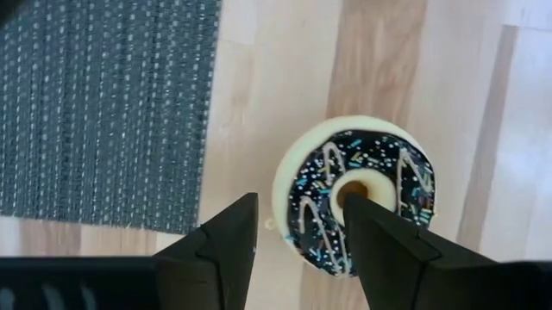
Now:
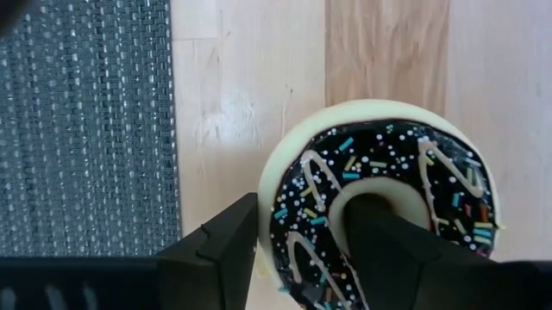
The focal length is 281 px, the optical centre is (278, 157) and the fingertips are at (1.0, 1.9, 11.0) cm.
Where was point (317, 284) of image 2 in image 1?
[315, 236]
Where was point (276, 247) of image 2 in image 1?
[291, 206]
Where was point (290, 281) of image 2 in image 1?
[295, 231]
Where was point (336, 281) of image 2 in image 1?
[328, 235]
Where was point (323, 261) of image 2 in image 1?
[322, 220]
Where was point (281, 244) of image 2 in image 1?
[296, 203]
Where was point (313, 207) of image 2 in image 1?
[324, 181]
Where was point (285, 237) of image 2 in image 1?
[300, 199]
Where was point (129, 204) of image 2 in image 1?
[158, 165]
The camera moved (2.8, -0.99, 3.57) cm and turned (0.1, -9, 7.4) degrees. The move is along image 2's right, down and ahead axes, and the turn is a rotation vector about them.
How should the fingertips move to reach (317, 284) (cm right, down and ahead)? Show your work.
Same point in image 1: (315, 236)
Lens distortion: small
Corrected for the turn = (315, 236) rotated by (-0.1, 9, -7.4) degrees = (372, 231)
Parallax in x = 372 - 317 = 55 px
Pixels from centre = 372 - 278 = 94 px
Depth = (focal length * move right - pixels from centre * move ahead) / parallax = (281 * 2.8 - 94 * 3.57) / 55 = (786.8 - 335.58) / 55 = 451.22 / 55 = 8.2 cm
Right of the camera = (x - centre x) * depth / focal length = (317 - 278) * 8.2 / 281 = 1.1 cm
Down from the camera = (y - centre y) * depth / focal length = (284 - 157) * 8.2 / 281 = 3.7 cm
Offset = (right, down, depth) - fingertips = (1.1, 3.7, 8.2) - (1.0, 1.9, 11.0) = (0.1, 1.8, -2.8) cm
Would closing now pinch that exact spot? maybe
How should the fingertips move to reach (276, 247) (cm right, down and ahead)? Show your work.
Same point in image 1: (291, 206)
Lens distortion: small
Corrected for the turn = (291, 206) rotated by (-0.1, 9, -7.4) degrees = (342, 203)
Parallax in x = 342 - 276 = 66 px
Pixels from centre = 342 - 278 = 64 px
Depth = (focal length * move right - pixels from centre * move ahead) / parallax = (281 * 2.8 - 64 * 3.57) / 66 = (786.8 - 228.48) / 66 = 558.32 / 66 = 8.5 cm
Right of the camera = (x - centre x) * depth / focal length = (276 - 278) * 8.5 / 281 = -0.1 cm
Down from the camera = (y - centre y) * depth / focal length = (247 - 157) * 8.5 / 281 = 2.7 cm
Offset = (right, down, depth) - fingertips = (-0.1, 2.7, 8.5) - (1.0, 1.9, 11.0) = (-1.1, 0.8, -2.5) cm
Would closing now pinch that exact spot? maybe
